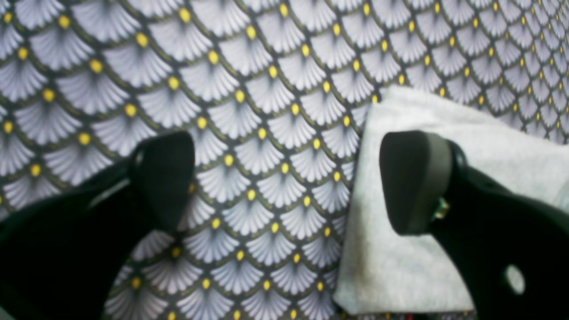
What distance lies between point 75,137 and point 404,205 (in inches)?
6.57

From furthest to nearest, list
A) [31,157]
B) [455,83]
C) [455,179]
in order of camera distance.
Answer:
[455,83]
[31,157]
[455,179]

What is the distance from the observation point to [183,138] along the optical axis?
92 millimetres

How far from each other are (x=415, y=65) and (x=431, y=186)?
0.155 metres

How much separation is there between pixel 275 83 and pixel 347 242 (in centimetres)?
11.9

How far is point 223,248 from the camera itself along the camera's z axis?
0.155 metres

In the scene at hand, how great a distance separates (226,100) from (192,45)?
3.7 cm

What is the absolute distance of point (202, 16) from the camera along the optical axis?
14.5 centimetres

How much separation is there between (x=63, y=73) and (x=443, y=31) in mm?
261

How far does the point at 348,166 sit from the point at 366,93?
0.056m

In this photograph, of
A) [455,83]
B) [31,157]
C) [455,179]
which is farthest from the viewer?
[455,83]

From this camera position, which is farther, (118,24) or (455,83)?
(455,83)

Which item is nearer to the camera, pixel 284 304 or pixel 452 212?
pixel 452 212

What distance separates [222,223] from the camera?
0.153m

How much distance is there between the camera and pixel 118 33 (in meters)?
0.134

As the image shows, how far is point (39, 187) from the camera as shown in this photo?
0.128 m

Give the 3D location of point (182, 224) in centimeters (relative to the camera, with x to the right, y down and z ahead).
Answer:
(-6.5, 3.8, 14.7)

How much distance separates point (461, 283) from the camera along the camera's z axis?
186mm

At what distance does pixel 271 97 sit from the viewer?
158 mm

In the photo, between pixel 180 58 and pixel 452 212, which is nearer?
pixel 452 212

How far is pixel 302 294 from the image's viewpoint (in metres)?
0.171

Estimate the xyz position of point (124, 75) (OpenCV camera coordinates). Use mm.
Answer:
(-93, -49, 136)

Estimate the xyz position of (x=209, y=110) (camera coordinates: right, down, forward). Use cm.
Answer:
(-4.9, -3.2, 14.9)
